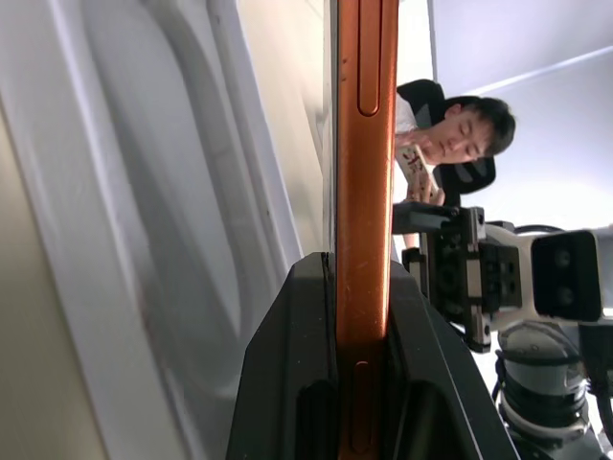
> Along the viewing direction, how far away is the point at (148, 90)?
12.1cm.
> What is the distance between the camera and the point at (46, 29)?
8.8cm.
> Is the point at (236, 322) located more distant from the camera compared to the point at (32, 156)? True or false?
True.
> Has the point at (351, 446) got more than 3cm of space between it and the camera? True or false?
True.
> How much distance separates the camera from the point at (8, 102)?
7.8cm.
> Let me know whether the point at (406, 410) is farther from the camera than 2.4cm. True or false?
True.
